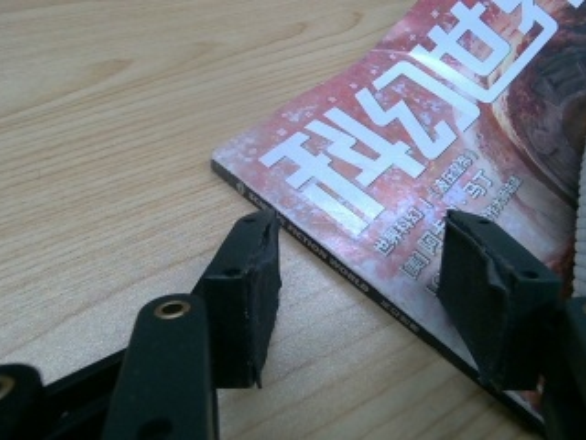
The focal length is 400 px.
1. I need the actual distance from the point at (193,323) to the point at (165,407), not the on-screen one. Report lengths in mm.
Best guess: 16 mm.
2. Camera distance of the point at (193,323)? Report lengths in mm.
It's 63 mm away.
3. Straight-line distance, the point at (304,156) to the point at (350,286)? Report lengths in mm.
Close to 47 mm.
